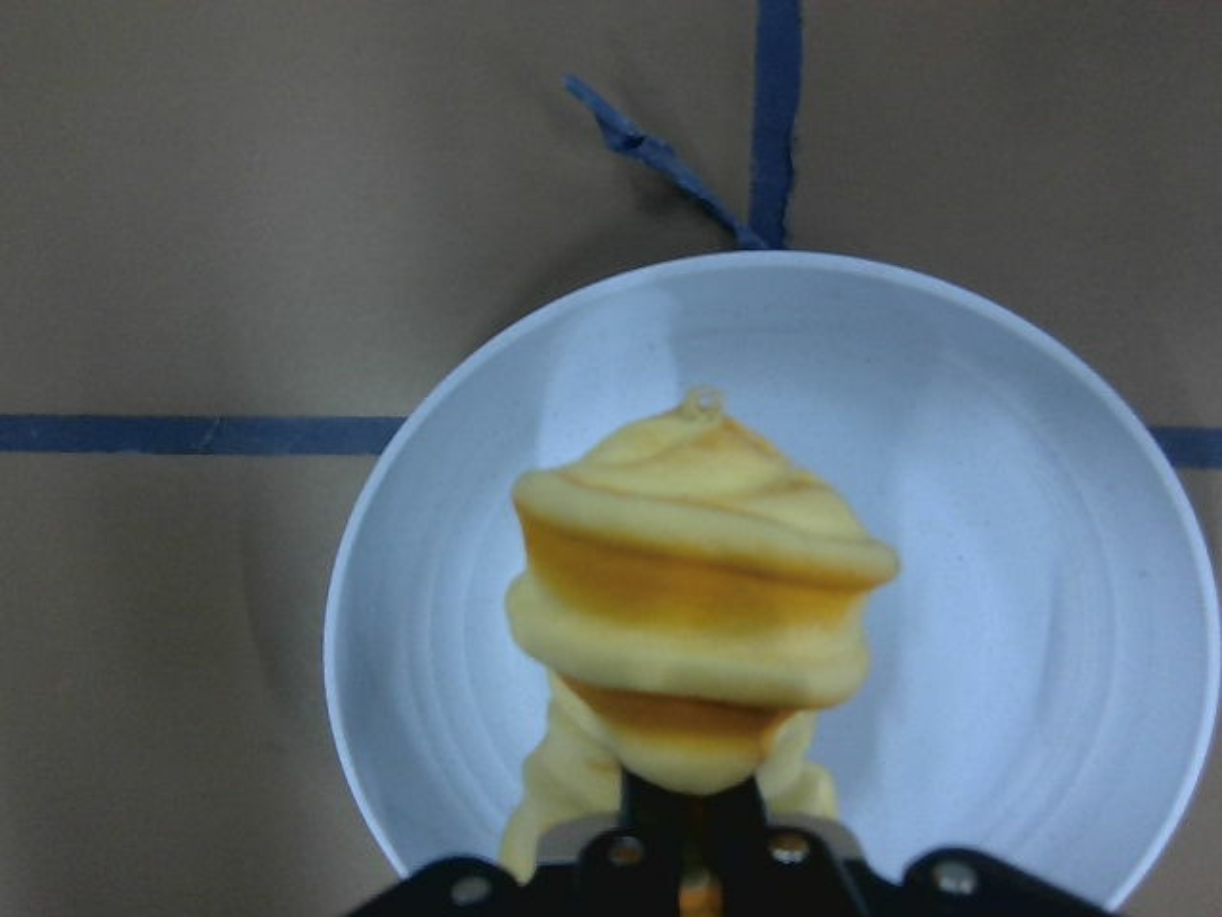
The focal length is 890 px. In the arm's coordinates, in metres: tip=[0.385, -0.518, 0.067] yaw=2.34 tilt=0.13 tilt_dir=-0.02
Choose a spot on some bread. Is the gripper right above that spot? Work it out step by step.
Bread: pixel (697, 593)
Spot straight below the gripper: (686, 630)
Offset right in the image ~ 0.004 m
Offset up in the image ~ 0.045 m
Image right, in the arm's axes = (cos(yaw), sin(yaw)) = (cos(2.34), sin(2.34)) = (-0.696, 0.718)
Image up, in the arm's axes = (-sin(yaw), cos(yaw)) = (-0.718, -0.696)
Move = offset right * image right + offset up * image up = 0.004 * (-0.696, 0.718) + 0.045 * (-0.718, -0.696) = (-0.035, -0.028) m
Target = tip + move = (0.385, -0.518) + (-0.035, -0.028) = (0.350, -0.546) m
Length of the move = sqrt((-0.035)**2 + (-0.028)**2) = 0.045 m
Lined up (within 0.02 m)? 0.045 >= 0.02, so no
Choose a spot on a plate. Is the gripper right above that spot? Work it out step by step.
Plate: pixel (993, 574)
Spot straight below the gripper: (686, 630)
Offset right in the image ~ 0.075 m
Offset up in the image ~ 0.015 m
Image right, in the arm's axes = (cos(yaw), sin(yaw)) = (cos(2.34), sin(2.34)) = (-0.696, 0.718)
Image up, in the arm's axes = (-sin(yaw), cos(yaw)) = (-0.718, -0.696)
Move = offset right * image right + offset up * image up = 0.075 * (-0.696, 0.718) + 0.015 * (-0.718, -0.696) = (-0.063, 0.043) m
Target = tip + move = (0.385, -0.518) + (-0.063, 0.043) = (0.322, -0.475) m
Length of the move = sqrt((-0.063)**2 + 0.043**2) = 0.076 m
Lined up (within 0.02 m)? 0.076 >= 0.02, so no
